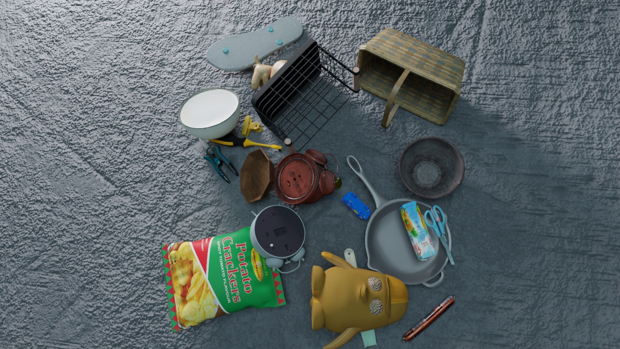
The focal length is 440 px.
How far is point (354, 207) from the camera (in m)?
1.036
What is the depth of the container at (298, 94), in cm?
105.1
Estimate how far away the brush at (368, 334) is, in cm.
100.1
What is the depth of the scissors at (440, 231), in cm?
98.2
